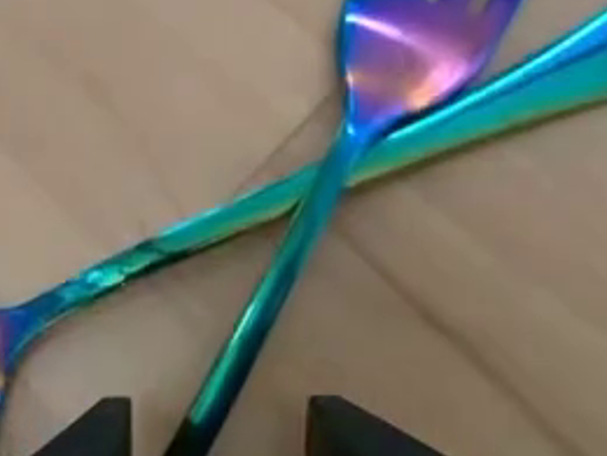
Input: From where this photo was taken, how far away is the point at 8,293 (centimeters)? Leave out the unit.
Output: 11.1
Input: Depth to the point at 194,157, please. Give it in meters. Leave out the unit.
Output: 0.118
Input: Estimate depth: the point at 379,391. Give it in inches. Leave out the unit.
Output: 4.4
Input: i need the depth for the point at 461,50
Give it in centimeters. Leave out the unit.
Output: 12.2
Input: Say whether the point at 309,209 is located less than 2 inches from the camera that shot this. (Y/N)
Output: N
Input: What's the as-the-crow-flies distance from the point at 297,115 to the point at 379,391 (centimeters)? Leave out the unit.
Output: 4.4
